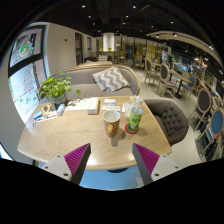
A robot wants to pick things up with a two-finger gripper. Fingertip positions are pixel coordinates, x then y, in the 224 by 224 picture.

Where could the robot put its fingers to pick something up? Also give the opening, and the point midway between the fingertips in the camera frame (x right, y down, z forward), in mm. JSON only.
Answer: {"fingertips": [[129, 114], [143, 113]], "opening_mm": 85, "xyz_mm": [125, 12, 439]}

